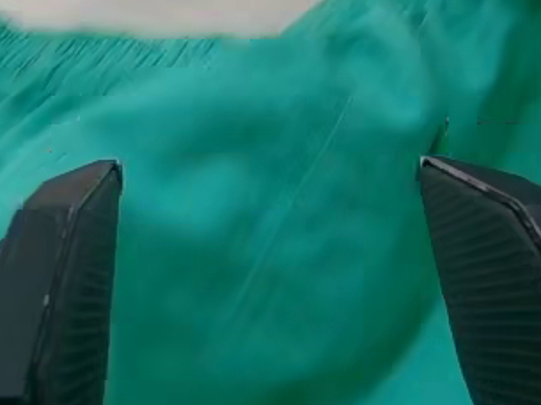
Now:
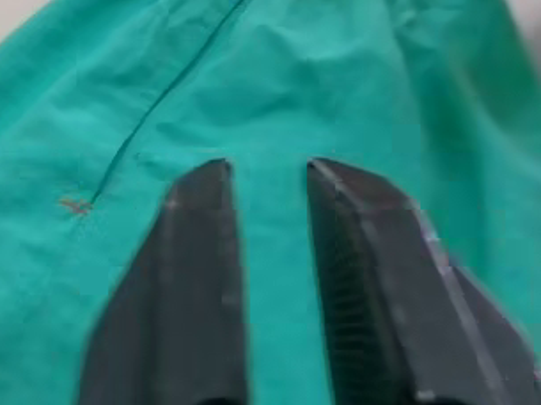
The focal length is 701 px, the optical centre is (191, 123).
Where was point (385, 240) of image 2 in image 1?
on the gripper
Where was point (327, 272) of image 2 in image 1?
on the gripper
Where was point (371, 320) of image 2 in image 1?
on the gripper
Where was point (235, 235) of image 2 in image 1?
on the gripper
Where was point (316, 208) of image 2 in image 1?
on the gripper
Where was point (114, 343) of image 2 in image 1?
on the gripper
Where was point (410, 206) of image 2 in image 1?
on the gripper
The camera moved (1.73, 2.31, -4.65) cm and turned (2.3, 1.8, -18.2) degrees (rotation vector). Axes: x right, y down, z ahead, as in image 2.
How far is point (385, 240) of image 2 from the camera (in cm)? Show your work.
Same point in image 1: it moves with the camera, so can't triangulate
Depth by eye: about 7.1 cm
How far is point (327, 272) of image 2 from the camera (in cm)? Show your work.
Same point in image 1: it moves with the camera, so can't triangulate
Depth by eye: about 8.1 cm
